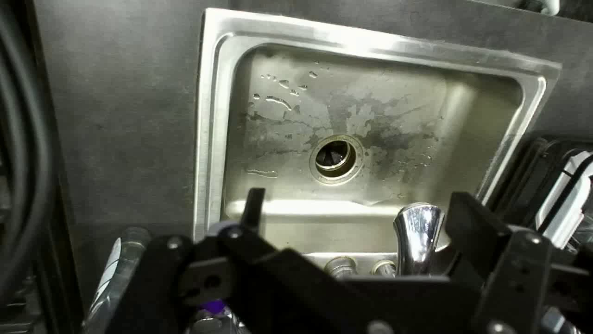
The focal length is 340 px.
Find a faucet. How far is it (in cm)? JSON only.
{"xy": [419, 232], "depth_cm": 39.6}
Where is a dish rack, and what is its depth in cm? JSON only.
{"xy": [526, 174], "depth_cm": 58.6}
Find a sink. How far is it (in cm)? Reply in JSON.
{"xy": [211, 129], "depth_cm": 46.4}
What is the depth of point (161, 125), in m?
0.449
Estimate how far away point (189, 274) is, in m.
0.106
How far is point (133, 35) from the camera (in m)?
0.391
